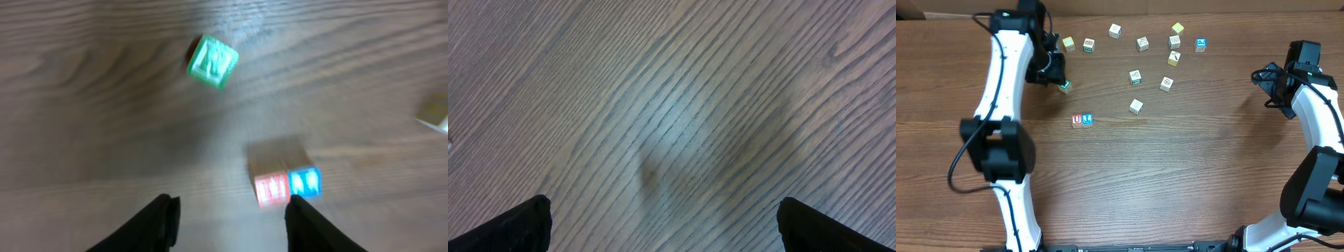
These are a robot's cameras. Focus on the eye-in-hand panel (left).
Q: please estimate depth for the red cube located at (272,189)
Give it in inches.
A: 8.0 inches
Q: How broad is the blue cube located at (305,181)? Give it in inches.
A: 1.1 inches
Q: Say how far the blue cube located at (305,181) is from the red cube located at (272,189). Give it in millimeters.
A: 31 millimeters
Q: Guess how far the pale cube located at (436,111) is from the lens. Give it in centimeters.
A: 21.4 centimeters
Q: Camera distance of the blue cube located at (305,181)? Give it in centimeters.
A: 20.5 centimeters
